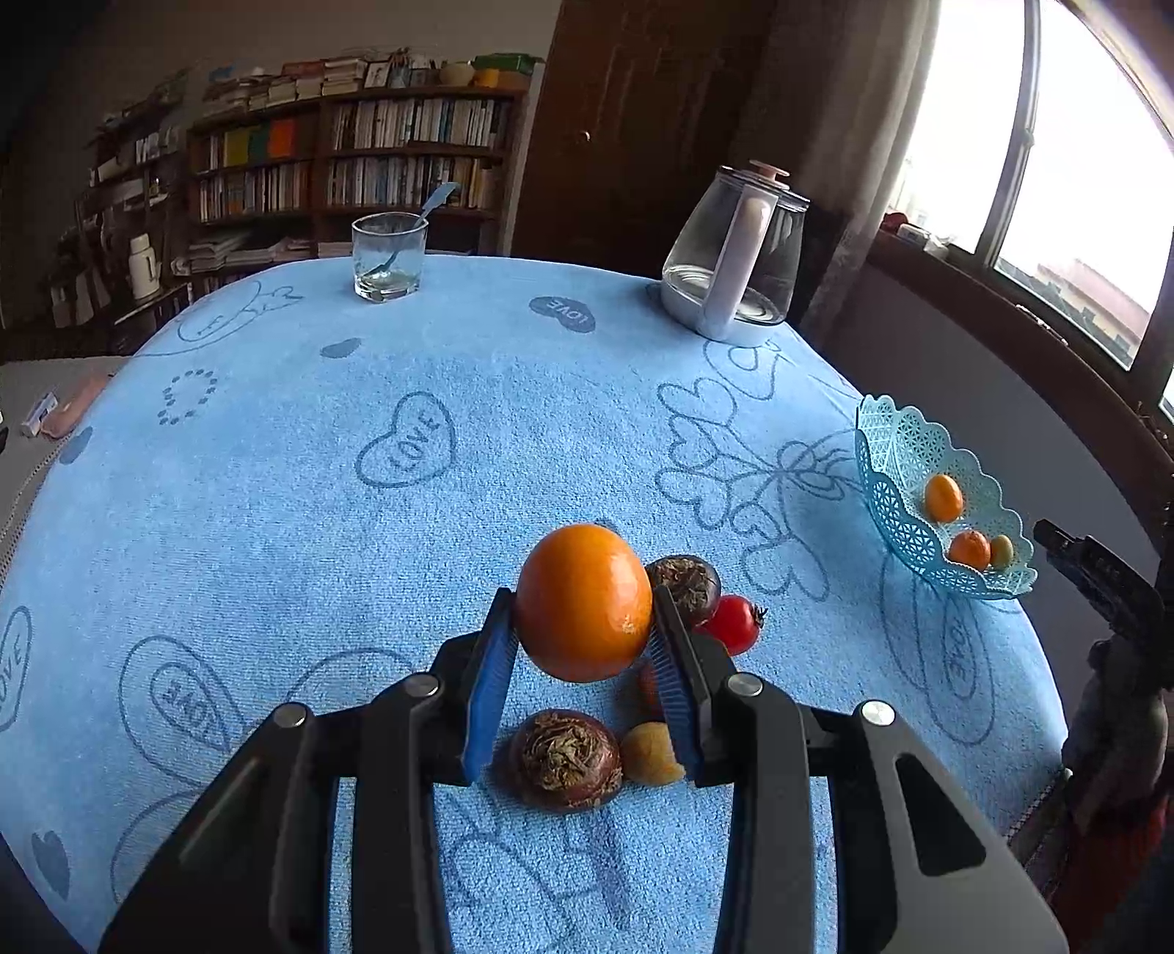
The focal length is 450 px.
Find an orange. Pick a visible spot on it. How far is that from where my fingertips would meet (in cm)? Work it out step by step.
Where the fingertips would meet: at (581, 601), depth ≈ 13.1 cm
Orange: at (585, 591), depth ≈ 10.1 cm
Ahead = object depth - fingertip depth = 10.1 - 13.1 = -3.0 cm
Right of the fingertips ≈ 0.1 cm
Down from the fingertips ≈ -1.0 cm
Distance = √(ahead² + right² + down²) = √((-3.0)² + 0.1² + (-1.0)²) = 3.2 cm
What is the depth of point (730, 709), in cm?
7.3
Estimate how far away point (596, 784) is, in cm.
12.8
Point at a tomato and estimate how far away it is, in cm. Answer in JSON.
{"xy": [735, 621], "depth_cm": 18.6}
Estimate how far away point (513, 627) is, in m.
0.110
